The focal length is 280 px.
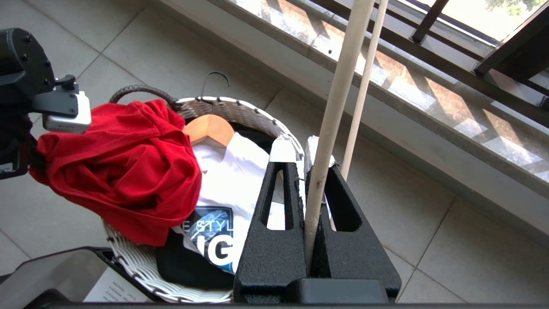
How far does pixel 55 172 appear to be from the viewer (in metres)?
0.373

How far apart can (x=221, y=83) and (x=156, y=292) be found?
652mm

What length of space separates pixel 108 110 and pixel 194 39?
0.591 meters

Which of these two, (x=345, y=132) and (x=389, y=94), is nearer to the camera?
(x=389, y=94)

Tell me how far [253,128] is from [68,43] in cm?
87.7

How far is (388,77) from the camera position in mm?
577

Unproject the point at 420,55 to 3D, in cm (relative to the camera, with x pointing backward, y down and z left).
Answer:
(-54.0, -19.4, -27.9)

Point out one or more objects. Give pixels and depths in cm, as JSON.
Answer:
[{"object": "black garment", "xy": [192, 265], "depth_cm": 45.9}]

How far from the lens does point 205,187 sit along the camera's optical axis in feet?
1.510

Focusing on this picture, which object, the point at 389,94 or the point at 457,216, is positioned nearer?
the point at 389,94

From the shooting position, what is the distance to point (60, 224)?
2.657ft

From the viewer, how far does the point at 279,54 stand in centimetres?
72.2

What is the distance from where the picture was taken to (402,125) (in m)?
0.644

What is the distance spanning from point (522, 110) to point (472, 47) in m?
0.147

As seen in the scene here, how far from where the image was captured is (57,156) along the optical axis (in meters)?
0.376

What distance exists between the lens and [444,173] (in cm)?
71.8

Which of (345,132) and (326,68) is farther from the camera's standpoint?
(345,132)

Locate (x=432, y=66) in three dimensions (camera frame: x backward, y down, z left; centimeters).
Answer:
(-54.1, -17.3, -30.3)
